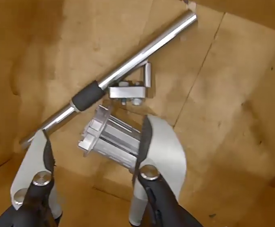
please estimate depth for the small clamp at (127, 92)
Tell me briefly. Depth: 188 millimeters.
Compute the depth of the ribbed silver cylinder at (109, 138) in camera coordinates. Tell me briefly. Roughly 179 millimeters.
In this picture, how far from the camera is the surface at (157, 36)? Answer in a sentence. The surface at (157, 36) sits about 186 millimeters away.
